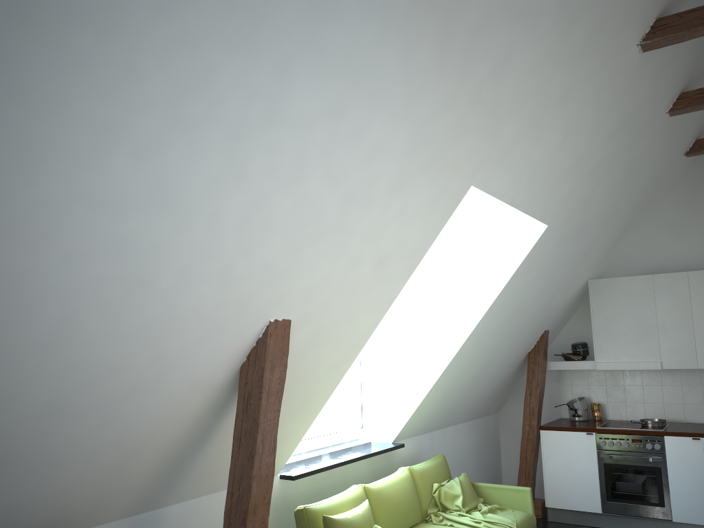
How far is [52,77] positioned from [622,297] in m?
5.73

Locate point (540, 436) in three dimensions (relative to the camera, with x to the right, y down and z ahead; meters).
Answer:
(1.87, 1.72, 6.05)

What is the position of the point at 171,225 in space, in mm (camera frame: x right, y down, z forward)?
(-603, -130, 2038)

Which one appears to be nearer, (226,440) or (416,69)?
(416,69)

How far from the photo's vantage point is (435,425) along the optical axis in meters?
5.61

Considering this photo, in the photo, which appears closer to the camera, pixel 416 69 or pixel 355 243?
pixel 416 69

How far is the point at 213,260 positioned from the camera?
2280 mm

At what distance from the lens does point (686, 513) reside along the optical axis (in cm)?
531

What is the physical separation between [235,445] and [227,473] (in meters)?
0.68

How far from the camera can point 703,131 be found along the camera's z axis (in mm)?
5879

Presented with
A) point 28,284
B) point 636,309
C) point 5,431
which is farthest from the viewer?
point 636,309

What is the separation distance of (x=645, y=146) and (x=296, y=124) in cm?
383

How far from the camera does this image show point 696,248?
6122 millimetres

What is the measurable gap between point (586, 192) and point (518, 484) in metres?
3.23

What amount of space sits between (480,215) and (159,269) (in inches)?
98.8

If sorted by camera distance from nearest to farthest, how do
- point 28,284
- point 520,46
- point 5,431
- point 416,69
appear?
point 28,284
point 5,431
point 416,69
point 520,46

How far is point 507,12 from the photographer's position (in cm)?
260

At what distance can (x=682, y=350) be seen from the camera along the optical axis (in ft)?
18.7

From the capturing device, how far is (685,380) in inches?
239

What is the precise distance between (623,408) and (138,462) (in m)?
5.27

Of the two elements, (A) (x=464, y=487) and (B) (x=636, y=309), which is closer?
(A) (x=464, y=487)

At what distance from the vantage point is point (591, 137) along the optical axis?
160 inches

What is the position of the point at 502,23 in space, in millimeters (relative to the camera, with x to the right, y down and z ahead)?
(647, -1035, 2626)
